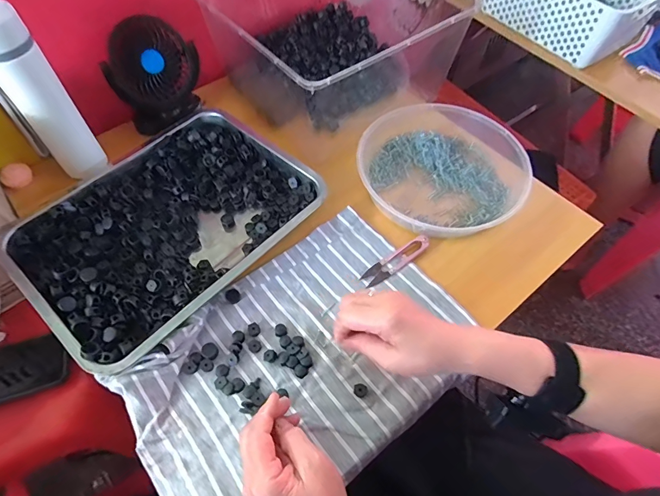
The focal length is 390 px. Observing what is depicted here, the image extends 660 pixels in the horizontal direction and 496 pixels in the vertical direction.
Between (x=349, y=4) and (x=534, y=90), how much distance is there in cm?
92.3

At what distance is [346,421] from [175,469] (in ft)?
0.570

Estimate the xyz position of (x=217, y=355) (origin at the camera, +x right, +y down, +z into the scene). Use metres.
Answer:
(-0.125, 0.120, 0.423)

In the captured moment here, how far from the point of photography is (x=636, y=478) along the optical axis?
446 millimetres

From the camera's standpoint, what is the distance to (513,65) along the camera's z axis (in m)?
1.388

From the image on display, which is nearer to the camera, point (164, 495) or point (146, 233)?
point (164, 495)

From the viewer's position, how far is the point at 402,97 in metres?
0.661

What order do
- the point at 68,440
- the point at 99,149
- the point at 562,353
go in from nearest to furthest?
the point at 562,353 < the point at 68,440 < the point at 99,149

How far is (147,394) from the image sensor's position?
38.1cm

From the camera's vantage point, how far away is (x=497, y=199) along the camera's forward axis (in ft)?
1.772

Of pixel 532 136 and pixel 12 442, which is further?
pixel 532 136

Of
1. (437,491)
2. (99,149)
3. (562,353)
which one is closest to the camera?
(562,353)

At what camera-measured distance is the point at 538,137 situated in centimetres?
145.4

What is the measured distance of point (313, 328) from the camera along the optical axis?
44.0cm

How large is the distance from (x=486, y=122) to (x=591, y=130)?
97.5 cm

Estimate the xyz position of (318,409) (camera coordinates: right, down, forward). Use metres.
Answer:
(-0.012, 0.169, 0.394)

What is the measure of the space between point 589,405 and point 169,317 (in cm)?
42.0

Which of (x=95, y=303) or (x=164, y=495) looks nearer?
(x=164, y=495)

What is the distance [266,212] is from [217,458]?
0.295 metres

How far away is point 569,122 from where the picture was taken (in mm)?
1339

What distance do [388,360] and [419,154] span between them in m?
0.336

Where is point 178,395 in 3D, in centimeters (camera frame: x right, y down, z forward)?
(-16.0, 15.6, 39.9)

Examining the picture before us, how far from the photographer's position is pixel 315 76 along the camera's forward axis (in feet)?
2.155
